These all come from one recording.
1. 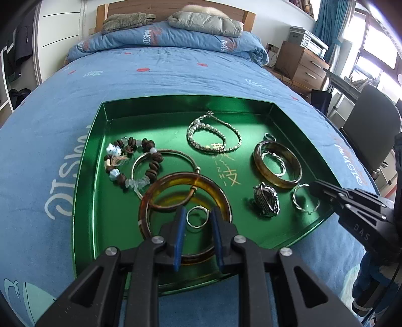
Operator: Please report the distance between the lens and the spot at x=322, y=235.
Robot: The estimated depth of the spot at x=322, y=235 from the camera is 0.133 metres.
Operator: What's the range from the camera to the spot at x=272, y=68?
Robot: From the lens, the spot at x=272, y=68 is about 1.370 metres away.
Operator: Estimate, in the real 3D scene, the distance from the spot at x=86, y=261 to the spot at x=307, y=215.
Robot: Between the spot at x=86, y=261 and the spot at x=307, y=215, the distance is 0.228 metres.
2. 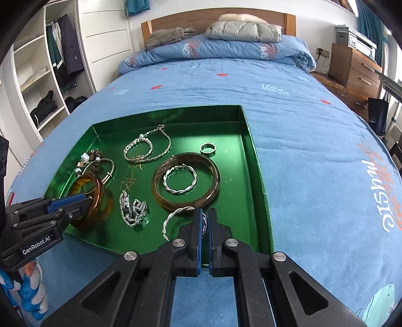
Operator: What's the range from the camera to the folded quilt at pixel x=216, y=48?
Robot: The folded quilt at pixel x=216, y=48 has a depth from the camera of 0.811 metres.
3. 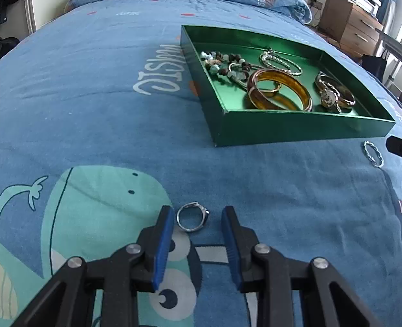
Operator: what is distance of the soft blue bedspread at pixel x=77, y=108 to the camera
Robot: The distance between the lens and the soft blue bedspread at pixel x=77, y=108 is 0.162 metres.
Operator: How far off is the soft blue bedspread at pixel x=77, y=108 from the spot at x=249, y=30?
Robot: The 3D distance between the spot at x=249, y=30 and the soft blue bedspread at pixel x=77, y=108 comes to 0.461 metres.
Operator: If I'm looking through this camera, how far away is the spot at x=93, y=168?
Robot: Along the camera's viewing axis, the spot at x=93, y=168 is 0.129 metres out.
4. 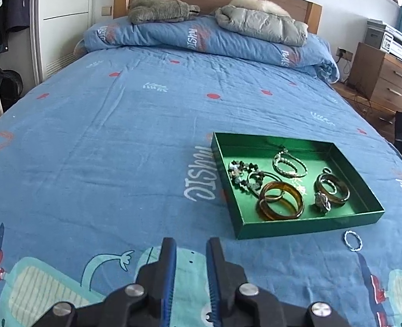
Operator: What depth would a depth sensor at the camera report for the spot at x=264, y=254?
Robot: The picture puts the spot at x=264, y=254 at a depth of 0.294 metres.
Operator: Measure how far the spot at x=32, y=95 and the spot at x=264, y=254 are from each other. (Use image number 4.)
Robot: The actual distance between the spot at x=32, y=95 and the spot at x=264, y=254 is close to 0.841 metres.
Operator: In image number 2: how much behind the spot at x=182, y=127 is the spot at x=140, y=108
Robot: Measured from the camera, the spot at x=140, y=108 sits behind the spot at x=182, y=127 by 0.099 metres.
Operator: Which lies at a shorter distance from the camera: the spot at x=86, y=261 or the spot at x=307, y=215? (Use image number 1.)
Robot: Of the two, the spot at x=86, y=261 and the spot at x=307, y=215, the one nearest the camera is the spot at x=86, y=261.
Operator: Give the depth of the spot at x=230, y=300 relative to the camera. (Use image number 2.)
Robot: The camera is separated from the spot at x=230, y=300 by 0.092 metres.
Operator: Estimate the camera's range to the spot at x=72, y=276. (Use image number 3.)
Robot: The spot at x=72, y=276 appears at a camera distance of 0.056 metres.
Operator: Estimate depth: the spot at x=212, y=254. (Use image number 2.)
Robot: Relative to the camera, the spot at x=212, y=254 sits at a depth of 0.073 metres.
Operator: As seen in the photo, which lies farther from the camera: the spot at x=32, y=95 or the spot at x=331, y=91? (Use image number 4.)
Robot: Measured from the camera, the farther of the spot at x=32, y=95 and the spot at x=331, y=91 is the spot at x=331, y=91.
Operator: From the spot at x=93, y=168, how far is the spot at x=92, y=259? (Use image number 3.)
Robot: As the crow flies, the spot at x=93, y=168 to the spot at x=92, y=259 is 0.064 metres.
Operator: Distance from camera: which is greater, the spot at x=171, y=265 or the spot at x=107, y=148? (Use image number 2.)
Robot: Depth comparison of the spot at x=171, y=265 and the spot at x=107, y=148: the farther is the spot at x=107, y=148.
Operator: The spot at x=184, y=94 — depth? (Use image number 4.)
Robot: The spot at x=184, y=94 is at a depth of 0.683 metres.
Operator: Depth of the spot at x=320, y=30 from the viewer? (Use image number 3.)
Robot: The distance from the camera to the spot at x=320, y=30 comes out to 1.276 metres.
